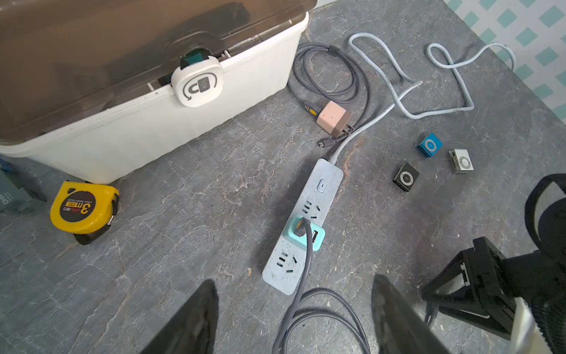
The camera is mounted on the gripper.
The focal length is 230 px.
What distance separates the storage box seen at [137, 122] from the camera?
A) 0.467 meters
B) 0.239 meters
B)
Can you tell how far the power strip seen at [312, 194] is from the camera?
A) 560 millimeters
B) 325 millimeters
B)
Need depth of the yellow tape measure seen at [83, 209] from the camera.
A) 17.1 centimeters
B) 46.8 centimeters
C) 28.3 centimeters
C)
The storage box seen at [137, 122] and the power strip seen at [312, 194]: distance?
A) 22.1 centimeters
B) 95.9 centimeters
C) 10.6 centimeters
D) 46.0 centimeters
A)
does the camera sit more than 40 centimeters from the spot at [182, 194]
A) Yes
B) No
B)
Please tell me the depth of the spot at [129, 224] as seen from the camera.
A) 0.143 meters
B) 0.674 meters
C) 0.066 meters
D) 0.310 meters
D)
